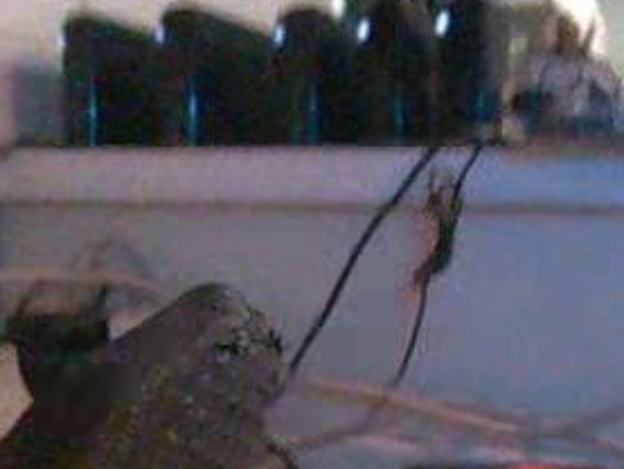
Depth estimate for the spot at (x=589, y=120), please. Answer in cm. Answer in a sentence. From the lens, the spot at (x=589, y=120) is about 49.0 cm away.
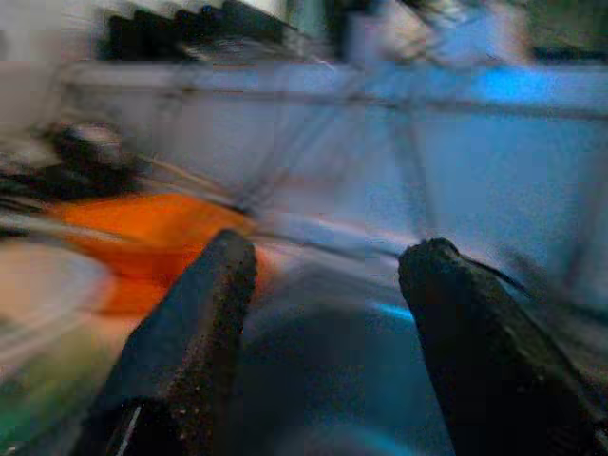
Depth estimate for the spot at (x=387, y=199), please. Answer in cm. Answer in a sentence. From the lens, the spot at (x=387, y=199) is about 50.8 cm away.
